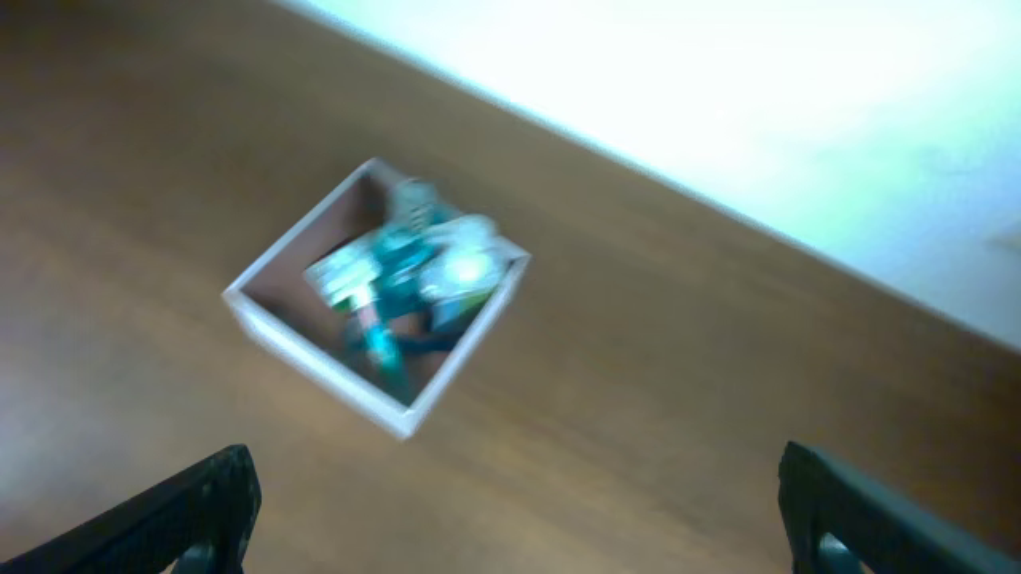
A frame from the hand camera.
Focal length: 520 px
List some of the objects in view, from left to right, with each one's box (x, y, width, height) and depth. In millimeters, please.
white box: [223, 158, 307, 280], 515 mm
teal plastic item: [365, 322, 51, 85], 499 mm
teal plastic item: [372, 223, 64, 97], 450 mm

